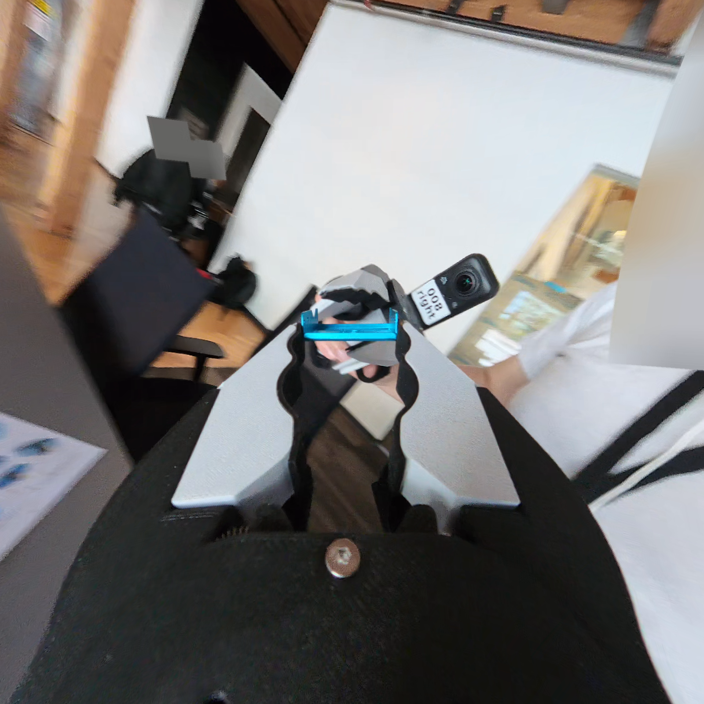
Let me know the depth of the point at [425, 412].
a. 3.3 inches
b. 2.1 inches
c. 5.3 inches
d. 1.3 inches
a. 3.3 inches
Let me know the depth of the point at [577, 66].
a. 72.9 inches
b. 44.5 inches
a. 72.9 inches
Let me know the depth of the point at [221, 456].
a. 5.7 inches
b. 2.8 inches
b. 2.8 inches
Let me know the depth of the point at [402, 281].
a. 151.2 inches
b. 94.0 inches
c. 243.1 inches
b. 94.0 inches
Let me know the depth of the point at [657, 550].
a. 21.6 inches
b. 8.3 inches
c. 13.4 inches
b. 8.3 inches
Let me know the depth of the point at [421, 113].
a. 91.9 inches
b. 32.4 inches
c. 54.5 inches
a. 91.9 inches
